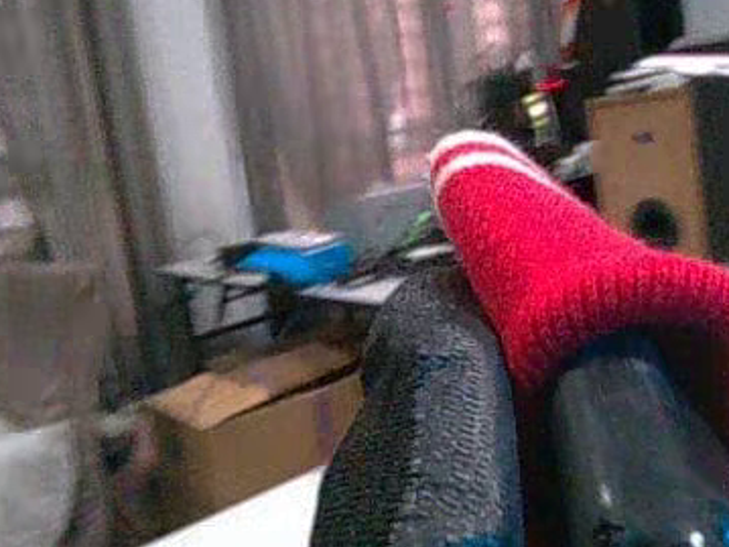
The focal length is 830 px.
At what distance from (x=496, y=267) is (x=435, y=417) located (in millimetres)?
24

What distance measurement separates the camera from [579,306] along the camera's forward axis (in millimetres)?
69

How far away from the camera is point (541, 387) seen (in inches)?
2.81

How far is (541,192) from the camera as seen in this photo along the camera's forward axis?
96 mm

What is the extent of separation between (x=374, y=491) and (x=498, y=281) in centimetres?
2.7

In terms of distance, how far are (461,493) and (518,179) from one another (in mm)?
50

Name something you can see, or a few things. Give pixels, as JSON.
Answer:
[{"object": "wooden speaker", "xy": [685, 165]}, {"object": "cardboard box", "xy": [258, 411]}]

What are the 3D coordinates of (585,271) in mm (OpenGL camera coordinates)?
(19, 0, -70)

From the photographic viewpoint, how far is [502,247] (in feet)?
0.283

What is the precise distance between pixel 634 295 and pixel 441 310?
22 millimetres

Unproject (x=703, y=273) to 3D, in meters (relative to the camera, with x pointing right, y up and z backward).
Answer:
(0.029, 0.000, -0.068)

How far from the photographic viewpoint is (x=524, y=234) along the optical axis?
0.280 ft

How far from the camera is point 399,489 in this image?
0.061m

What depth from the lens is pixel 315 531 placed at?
0.070 metres

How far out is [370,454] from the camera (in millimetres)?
68
